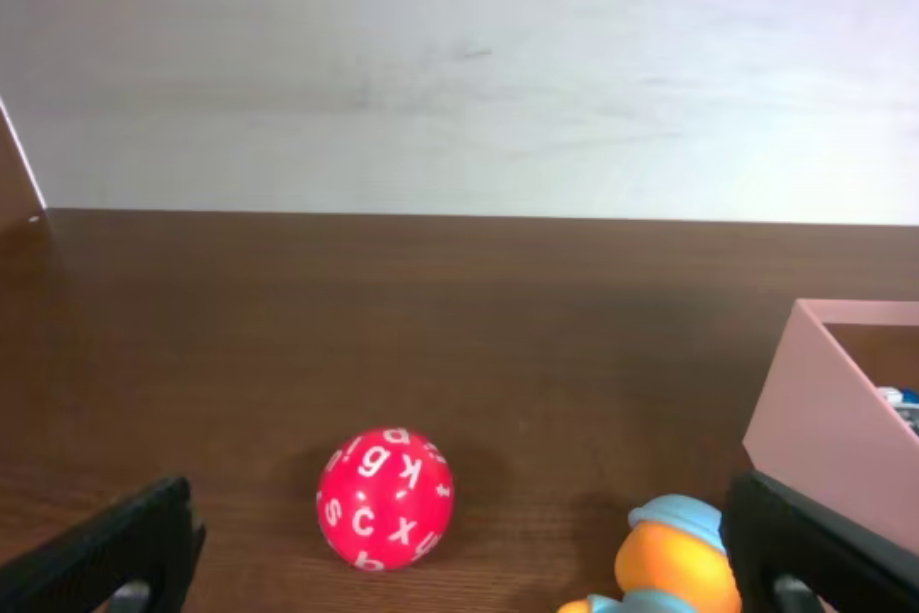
Please work out how wide the ball @ (387, 479) is. I need it in m. Tell me briefly.
Answer:
About 0.061 m.
